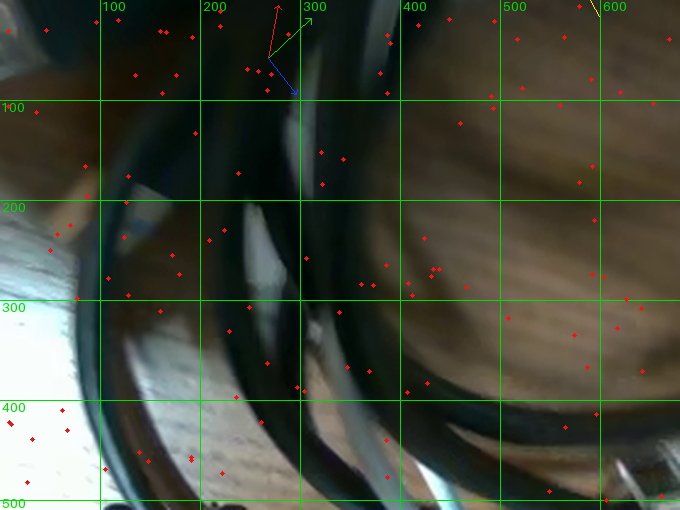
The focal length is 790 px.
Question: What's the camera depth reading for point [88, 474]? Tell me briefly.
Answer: Close to 4.5 in.

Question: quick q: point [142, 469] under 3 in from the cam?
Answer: No

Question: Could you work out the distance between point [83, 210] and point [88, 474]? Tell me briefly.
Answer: ~1.7 in

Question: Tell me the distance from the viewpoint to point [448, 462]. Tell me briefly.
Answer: 3.8 in or so.

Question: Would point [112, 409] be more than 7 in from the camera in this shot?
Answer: No

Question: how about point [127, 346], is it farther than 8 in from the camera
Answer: No

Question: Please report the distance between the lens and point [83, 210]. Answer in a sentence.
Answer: I'd estimate 3.9 in.

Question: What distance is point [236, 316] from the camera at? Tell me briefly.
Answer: About 3.7 in from the camera.

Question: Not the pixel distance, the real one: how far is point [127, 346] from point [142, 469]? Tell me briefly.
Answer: Around 0.8 in.

